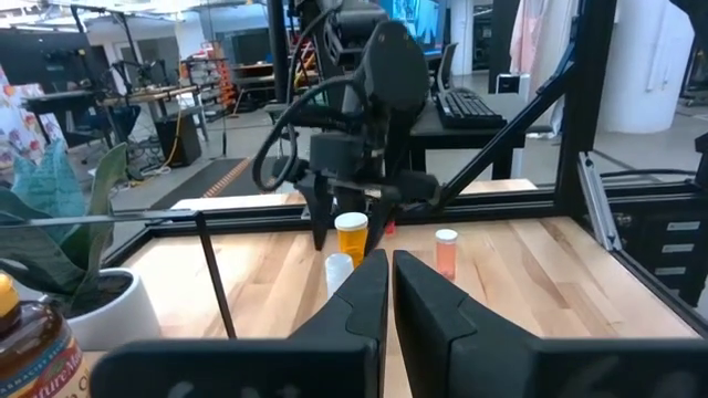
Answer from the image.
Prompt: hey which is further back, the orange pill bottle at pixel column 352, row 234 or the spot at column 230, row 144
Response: The spot at column 230, row 144.

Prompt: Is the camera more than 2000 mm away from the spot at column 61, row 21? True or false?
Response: True.

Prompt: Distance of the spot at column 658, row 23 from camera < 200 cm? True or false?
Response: False.

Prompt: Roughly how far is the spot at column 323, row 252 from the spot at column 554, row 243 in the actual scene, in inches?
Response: 13.3 in.

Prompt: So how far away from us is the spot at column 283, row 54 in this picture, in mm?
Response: 965 mm.

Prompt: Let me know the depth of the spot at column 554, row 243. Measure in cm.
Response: 51.1 cm.

